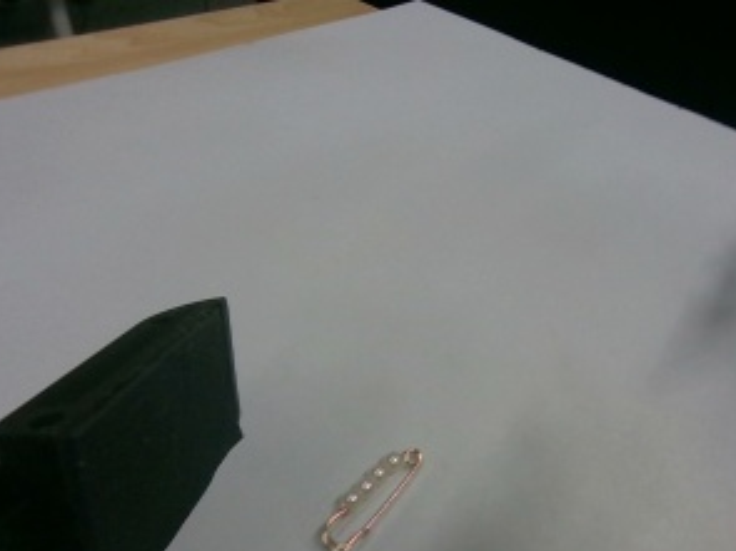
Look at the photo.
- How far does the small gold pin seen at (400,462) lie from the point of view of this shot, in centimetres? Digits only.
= 16.2
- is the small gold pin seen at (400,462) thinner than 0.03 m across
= yes
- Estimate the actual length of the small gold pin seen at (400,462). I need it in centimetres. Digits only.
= 3.8
